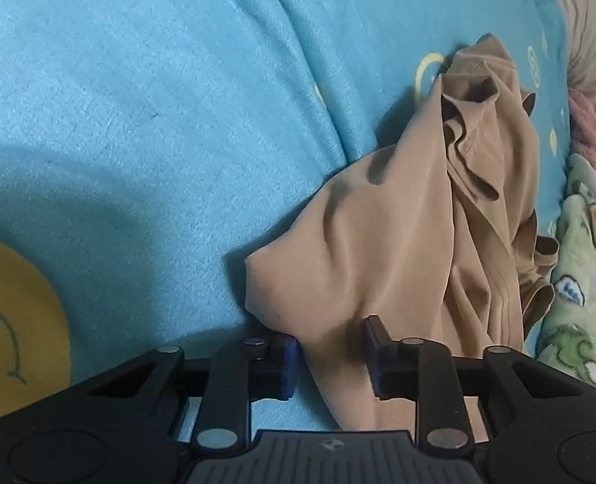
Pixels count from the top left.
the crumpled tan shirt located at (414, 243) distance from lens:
16.4 cm
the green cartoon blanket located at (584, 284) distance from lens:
59.7 cm
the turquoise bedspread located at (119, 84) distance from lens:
11.4 cm
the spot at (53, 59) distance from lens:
9.8 cm
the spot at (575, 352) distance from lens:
51.5 cm
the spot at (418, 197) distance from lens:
16.4 cm
